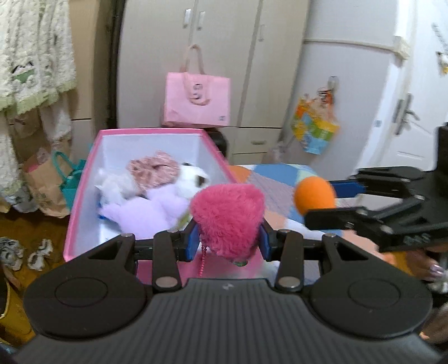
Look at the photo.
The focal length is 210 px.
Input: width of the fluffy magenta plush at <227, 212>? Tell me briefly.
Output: The fluffy magenta plush at <227, 212>: about 0.04 metres.
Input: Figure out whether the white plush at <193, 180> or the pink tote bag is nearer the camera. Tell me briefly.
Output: Looks like the white plush.
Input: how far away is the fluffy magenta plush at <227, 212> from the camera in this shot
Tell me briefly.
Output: I'd say 0.13 metres.
